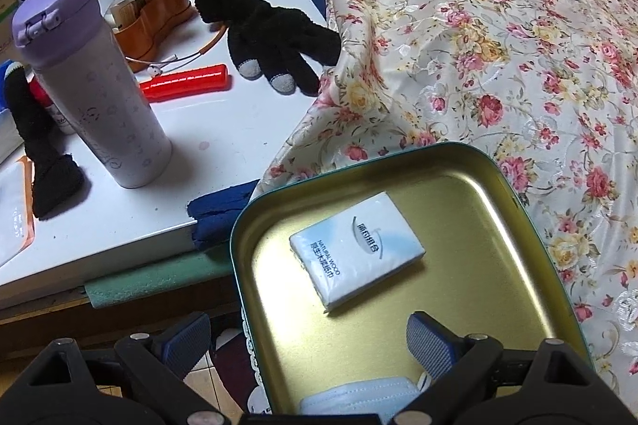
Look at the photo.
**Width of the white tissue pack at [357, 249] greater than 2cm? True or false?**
true

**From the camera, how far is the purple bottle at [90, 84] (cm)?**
~17.3cm

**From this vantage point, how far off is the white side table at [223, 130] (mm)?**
~297mm

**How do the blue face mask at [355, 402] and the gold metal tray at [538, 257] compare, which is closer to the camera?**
the blue face mask

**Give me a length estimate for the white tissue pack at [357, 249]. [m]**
~0.069m

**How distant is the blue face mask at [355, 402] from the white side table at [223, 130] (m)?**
~0.244m

